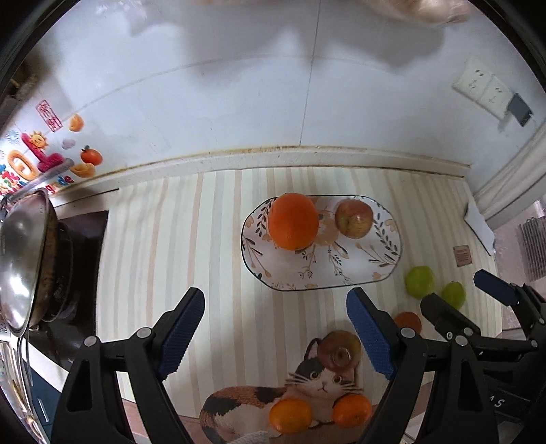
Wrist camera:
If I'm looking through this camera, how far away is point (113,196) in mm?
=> about 387 mm
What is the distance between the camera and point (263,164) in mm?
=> about 404 mm
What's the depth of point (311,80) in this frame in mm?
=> about 243 mm
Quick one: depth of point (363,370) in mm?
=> about 269 mm
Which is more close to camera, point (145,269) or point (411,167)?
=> point (145,269)
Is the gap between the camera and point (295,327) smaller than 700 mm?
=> yes
